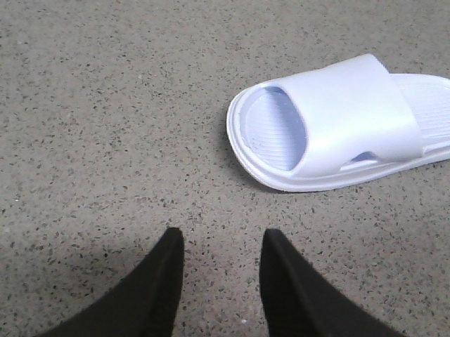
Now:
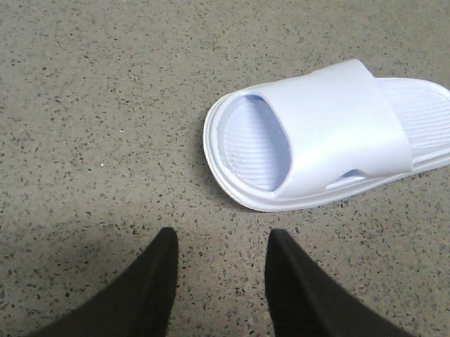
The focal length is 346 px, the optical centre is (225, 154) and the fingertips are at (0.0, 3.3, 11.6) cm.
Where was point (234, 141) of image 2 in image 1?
[254, 127]
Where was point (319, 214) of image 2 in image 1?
[334, 197]
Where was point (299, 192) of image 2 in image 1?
[315, 172]
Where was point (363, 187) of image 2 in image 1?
[377, 172]
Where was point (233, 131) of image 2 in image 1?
[253, 118]
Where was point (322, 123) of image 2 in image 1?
[336, 109]
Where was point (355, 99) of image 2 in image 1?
[368, 88]
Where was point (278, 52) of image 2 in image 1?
[296, 52]
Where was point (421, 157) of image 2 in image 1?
[433, 145]
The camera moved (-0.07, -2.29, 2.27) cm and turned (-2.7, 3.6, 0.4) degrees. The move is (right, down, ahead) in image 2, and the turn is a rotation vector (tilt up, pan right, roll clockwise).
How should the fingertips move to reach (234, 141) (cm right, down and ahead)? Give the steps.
In image 1: (254, 127)
Lens distortion: small
With the camera's turn undone = (254, 127) rotated by (2.7, -3.6, -0.4) degrees = (232, 111)
Shift in y = 111 - 141 = -30 px
Pixels from centre = 111 - 154 = -43 px
Depth = (focal length * move down - pixels from centre * move ahead) / shift = (346 * (-2.29) - (-43) * 2.27) / (-30) = (-792.34 - (-97.61)) / (-30) = -694.73 / (-30) = 23.2 cm
Right of the camera = (x - centre x) * depth / focal length = (234 - 225) * 23.2 / 346 = 0.6 cm
Down from the camera = (y - centre y) * depth / focal length = (141 - 154) * 23.2 / 346 = -0.9 cm
From the fingertips = (right, down, depth) - fingertips = (0.6, -0.9, 23.2) - (0.0, 3.3, 11.6) = (0.6, -4.2, 11.6) cm
Would the fingertips close on that exact spot? no
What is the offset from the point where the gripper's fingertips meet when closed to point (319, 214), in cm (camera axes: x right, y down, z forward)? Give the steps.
In image 1: (334, 197)
Lens distortion: small
With the camera's turn undone = (334, 197) rotated by (2.7, -3.6, -0.4) degrees = (310, 179)
Shift in y = 179 - 214 = -35 px
Pixels from centre = 179 - 154 = 25 px
Depth = (focal length * move down - pixels from centre * move ahead) / shift = (346 * (-2.29) - 25 * 2.27) / (-35) = (-792.34 - 56.75) / (-35) = -849.09 / (-35) = 24.3 cm
Right of the camera = (x - centre x) * depth / focal length = (319 - 225) * 24.3 / 346 = 6.6 cm
Down from the camera = (y - centre y) * depth / focal length = (214 - 154) * 24.3 / 346 = 4.2 cm
From the fingertips = (right, down, depth) - fingertips = (6.6, 4.2, 24.3) - (0.0, 3.3, 11.6) = (6.6, 0.9, 12.7) cm
Would the fingertips close on that exact spot? no
